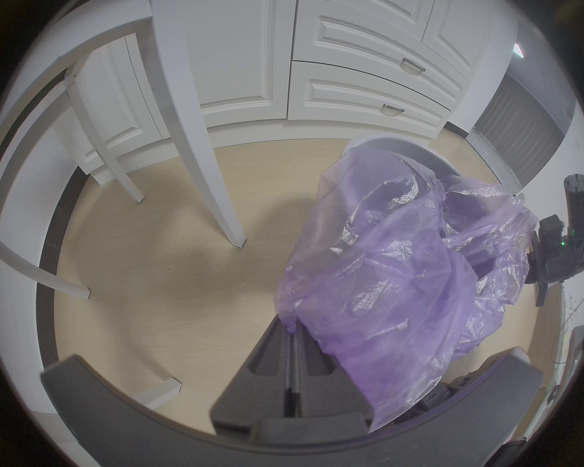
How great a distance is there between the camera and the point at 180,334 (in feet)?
0.77

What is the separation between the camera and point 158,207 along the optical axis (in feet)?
1.16

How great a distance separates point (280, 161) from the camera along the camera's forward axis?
458 millimetres

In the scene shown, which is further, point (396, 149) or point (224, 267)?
point (224, 267)

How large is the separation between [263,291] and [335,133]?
58.4cm

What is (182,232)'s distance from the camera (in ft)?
1.08

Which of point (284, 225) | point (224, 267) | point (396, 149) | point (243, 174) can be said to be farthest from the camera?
point (243, 174)

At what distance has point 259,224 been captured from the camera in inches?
13.97

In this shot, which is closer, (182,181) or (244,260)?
(244,260)

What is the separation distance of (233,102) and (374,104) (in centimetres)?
46.8

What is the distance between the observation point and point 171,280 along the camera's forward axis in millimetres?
277

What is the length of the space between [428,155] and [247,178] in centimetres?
40.7

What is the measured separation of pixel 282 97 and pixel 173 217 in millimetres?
447

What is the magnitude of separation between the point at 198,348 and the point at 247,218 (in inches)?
11.49

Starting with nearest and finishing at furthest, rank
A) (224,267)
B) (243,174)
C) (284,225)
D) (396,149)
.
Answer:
1. (396,149)
2. (224,267)
3. (284,225)
4. (243,174)

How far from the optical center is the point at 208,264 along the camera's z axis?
11.89 inches

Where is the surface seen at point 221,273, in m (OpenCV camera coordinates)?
(-0.142, 0.079, 0.297)

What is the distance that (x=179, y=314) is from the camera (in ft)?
0.82

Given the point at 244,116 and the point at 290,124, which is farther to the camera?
the point at 290,124

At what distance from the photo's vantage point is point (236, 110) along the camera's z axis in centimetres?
36.7

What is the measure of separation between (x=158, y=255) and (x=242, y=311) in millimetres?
238

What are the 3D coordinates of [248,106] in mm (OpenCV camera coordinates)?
(-125, -368, 368)

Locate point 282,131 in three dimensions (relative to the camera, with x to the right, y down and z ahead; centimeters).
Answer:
(-3.2, -34.9, 48.0)
